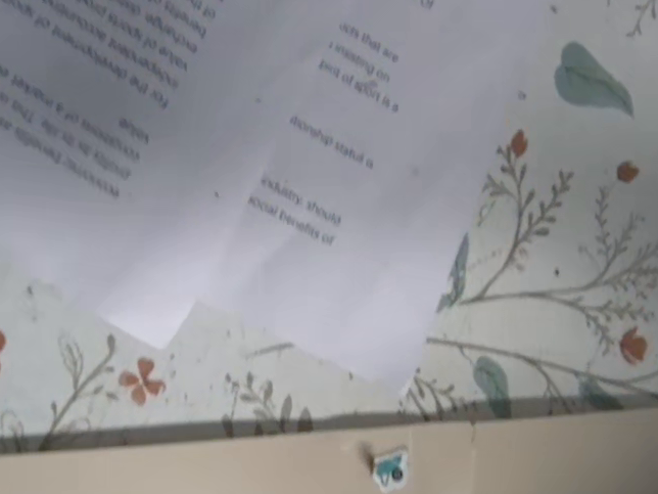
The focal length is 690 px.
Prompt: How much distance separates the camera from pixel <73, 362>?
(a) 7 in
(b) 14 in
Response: (a) 7 in

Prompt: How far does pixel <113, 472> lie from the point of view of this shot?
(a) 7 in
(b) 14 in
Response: (a) 7 in

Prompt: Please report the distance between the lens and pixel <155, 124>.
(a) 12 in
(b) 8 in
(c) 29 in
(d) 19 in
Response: (b) 8 in

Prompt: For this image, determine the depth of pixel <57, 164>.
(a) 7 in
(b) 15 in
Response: (a) 7 in

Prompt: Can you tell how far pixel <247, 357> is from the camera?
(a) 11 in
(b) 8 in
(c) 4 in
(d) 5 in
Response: (b) 8 in

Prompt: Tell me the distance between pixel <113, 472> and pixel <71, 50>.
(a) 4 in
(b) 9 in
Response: (a) 4 in

